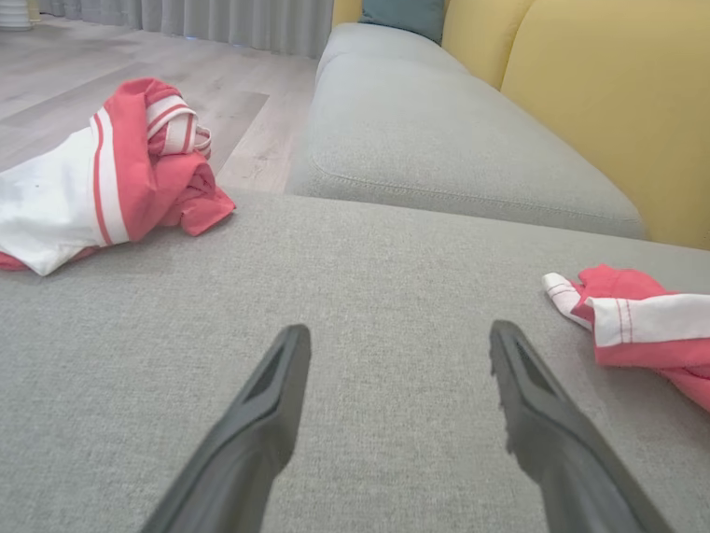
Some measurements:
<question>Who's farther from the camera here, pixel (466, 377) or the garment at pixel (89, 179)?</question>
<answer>The garment at pixel (89, 179)</answer>
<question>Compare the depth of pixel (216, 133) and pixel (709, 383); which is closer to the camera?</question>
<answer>Pixel (709, 383)</answer>
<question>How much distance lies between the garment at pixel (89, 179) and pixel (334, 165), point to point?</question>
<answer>Around 38.1 cm</answer>
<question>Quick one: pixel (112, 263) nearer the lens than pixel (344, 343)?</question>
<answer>No</answer>
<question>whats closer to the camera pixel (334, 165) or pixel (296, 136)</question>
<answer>Pixel (334, 165)</answer>
